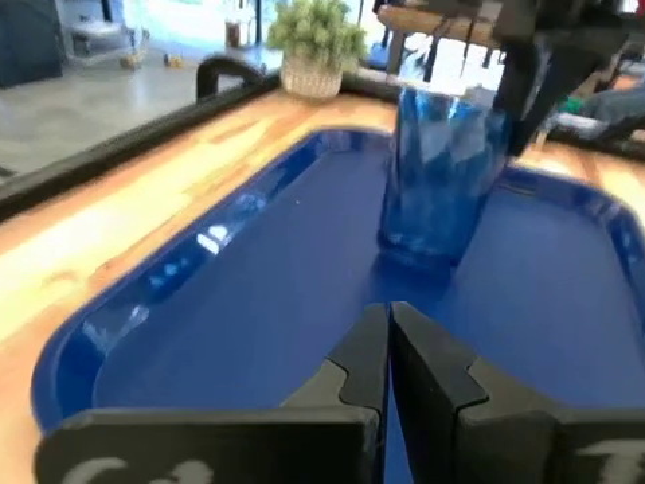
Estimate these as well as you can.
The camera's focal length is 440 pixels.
Operator: What distance separates the surface at (x=479, y=252) from the camera? Round it.
Robot: Its depth is about 0.37 meters.
Operator: camera to the surface at (x=339, y=190) distance pls
Round it.
Robot: Close to 0.43 meters.
Operator: Judging from the image, how far is the surface at (x=61, y=125) from the surface at (x=339, y=190)? Round it.
Robot: About 2.14 meters.
Operator: depth of the surface at (x=374, y=256)
Round it.
Robot: Its depth is about 0.35 meters.
Operator: How far is it from the surface at (x=137, y=140) over to the surface at (x=14, y=113)? Round it.
Robot: approx 2.20 meters
